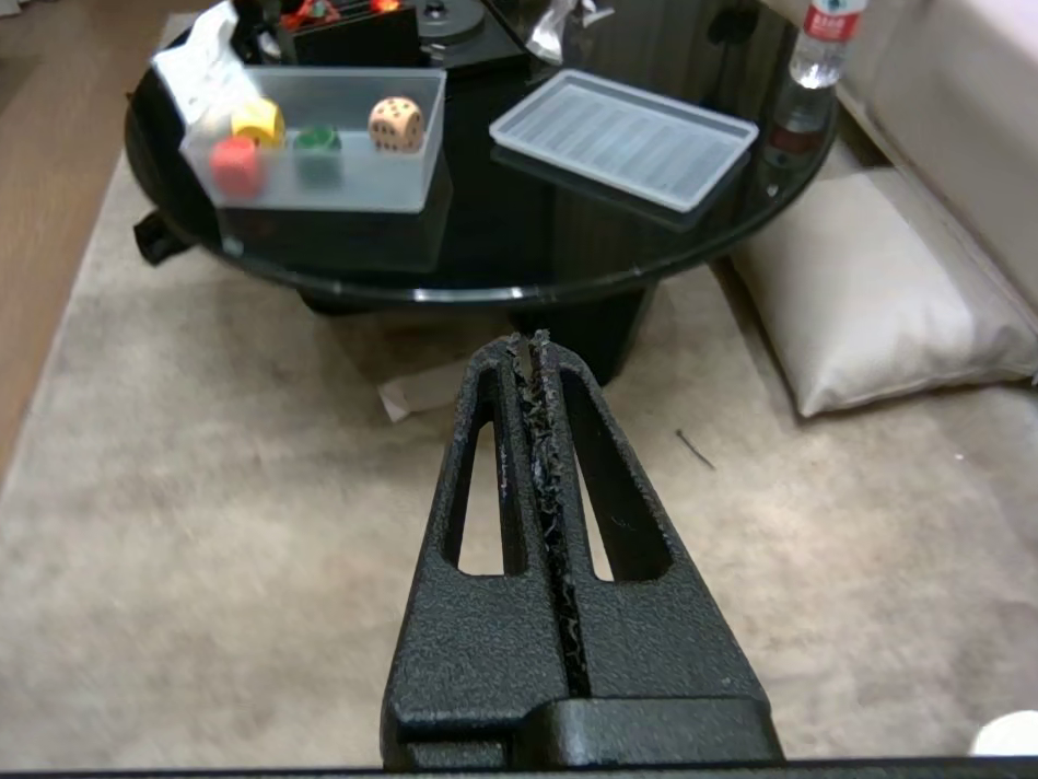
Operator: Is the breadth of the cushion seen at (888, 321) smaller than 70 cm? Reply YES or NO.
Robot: YES
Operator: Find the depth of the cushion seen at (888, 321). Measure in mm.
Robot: 1014 mm
